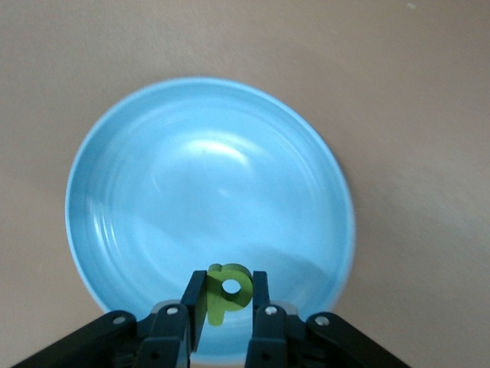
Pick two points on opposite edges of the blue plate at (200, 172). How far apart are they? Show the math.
Real span ≈ 19.2 cm
Opposite edges: (66, 198), (349, 197)
Span in pixels = √((349 - 66)² + (198 - 197)²) = 283 px
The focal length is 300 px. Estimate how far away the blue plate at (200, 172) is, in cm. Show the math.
Distance from the camera = focal length × real span / span in pixels = 300 × 19.2 / 283 = 20.4 cm
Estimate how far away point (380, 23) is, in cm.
18.6
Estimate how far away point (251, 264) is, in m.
0.22
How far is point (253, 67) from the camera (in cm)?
20.0
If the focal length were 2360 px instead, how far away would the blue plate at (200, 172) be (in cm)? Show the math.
Distance from the camera = focal length × real span / span in pixels = 2360 × 19.2 / 283 = 160.1 cm
